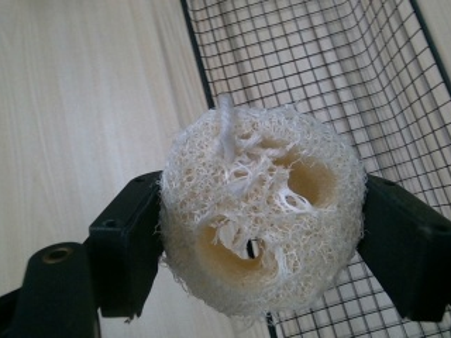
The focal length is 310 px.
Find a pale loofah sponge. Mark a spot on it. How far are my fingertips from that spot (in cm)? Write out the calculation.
Where the fingertips would meet: at (253, 186), depth ~ 11.2 cm
Pale loofah sponge: at (264, 175), depth ~ 7.1 cm
Forward = object depth - fingertip depth = 7.1 - 11.2 = -4.1 cm
Right of the fingertips ~ -0.1 cm
Down from the fingertips ~ -0.5 cm
Total distance = sqrt(forward**2 + right**2 + down**2) = sqrt((-4.1)**2 + (-0.1)**2 + (-0.5)**2) = 4.1 cm
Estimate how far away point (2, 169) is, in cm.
27.7
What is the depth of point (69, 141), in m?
0.278
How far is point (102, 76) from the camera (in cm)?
28.7
